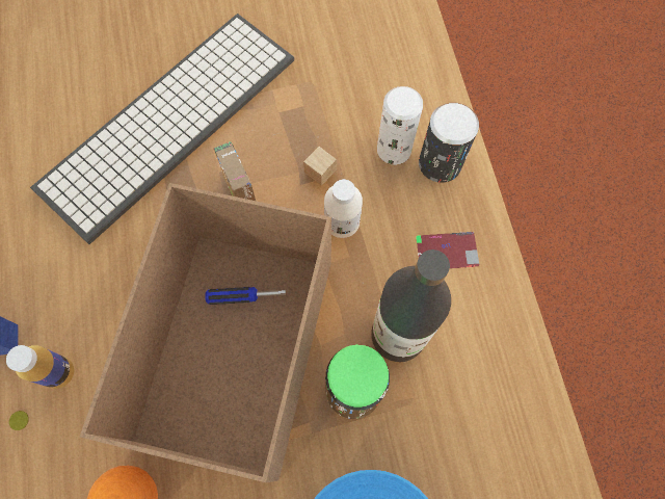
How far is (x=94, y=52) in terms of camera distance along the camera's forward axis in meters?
1.006

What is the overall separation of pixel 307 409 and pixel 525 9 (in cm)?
151.6

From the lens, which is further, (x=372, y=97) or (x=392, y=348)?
(x=372, y=97)

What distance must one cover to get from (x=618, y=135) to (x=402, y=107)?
1.126 meters

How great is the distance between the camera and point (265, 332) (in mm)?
843

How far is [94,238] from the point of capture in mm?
887

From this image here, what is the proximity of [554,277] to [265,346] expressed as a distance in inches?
38.19

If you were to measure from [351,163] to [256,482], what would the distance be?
47.4 centimetres

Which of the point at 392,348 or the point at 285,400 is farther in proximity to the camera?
the point at 392,348

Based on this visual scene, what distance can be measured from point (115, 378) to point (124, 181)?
13.24 inches

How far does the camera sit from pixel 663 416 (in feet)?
4.705

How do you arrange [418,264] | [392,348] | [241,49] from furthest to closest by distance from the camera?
[241,49] > [392,348] > [418,264]

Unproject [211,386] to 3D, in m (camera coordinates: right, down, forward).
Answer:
(-0.162, 0.183, 0.818)

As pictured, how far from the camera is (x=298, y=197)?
0.917 m

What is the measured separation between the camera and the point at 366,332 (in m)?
0.847

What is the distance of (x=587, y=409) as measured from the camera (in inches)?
56.66

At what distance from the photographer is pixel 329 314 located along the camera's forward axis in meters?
0.855

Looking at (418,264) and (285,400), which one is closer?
(418,264)

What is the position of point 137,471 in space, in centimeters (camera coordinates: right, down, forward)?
(-23.4, 26.7, 73.7)

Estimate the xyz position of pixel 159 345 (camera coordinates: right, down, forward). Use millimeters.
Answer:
(-230, 128, 815)

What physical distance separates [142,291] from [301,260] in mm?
245

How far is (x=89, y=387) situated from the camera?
82.1cm

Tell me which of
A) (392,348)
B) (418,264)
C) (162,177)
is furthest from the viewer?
(162,177)
